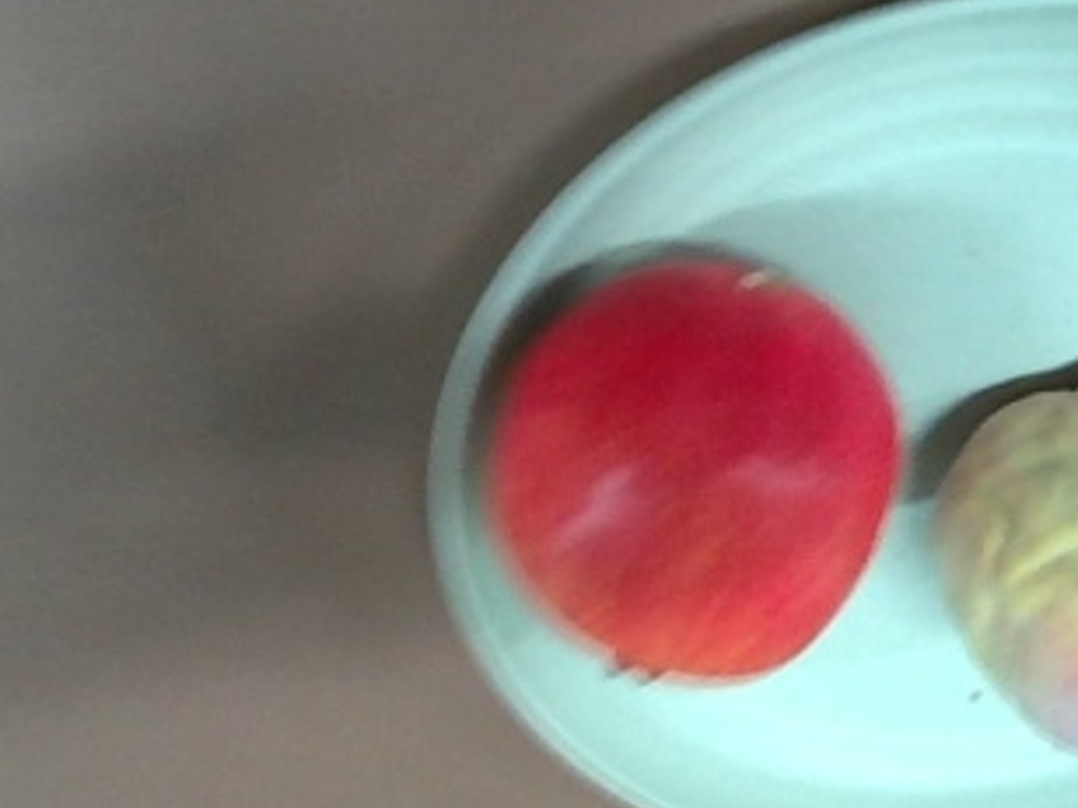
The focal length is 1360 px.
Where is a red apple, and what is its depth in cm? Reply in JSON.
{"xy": [691, 456], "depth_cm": 22.1}
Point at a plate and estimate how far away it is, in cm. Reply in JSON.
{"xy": [1027, 176], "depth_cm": 25.8}
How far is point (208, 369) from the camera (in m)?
0.298
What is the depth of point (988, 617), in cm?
26.1
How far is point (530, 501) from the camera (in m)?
0.241
